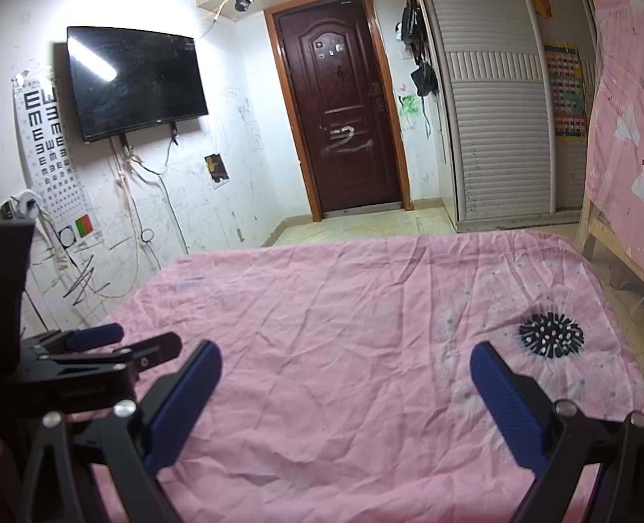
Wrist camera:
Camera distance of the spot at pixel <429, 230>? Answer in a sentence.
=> The distance from the camera to the spot at pixel <429, 230> comes out to 2.13 m.
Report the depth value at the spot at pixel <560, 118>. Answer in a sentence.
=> Looking through the camera, the spot at pixel <560, 118> is about 1.42 m away.
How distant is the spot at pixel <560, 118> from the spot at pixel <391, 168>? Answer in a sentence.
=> From the spot at pixel <391, 168> to the spot at pixel <560, 118> it is 1.50 m.
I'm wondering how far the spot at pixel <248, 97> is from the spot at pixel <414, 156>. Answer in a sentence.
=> From the spot at pixel <414, 156> to the spot at pixel <248, 97> it is 1.52 m.
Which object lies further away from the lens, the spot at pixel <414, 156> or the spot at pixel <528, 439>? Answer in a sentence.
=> Seen from the camera, of the spot at pixel <414, 156> and the spot at pixel <528, 439> the further one is the spot at pixel <414, 156>.
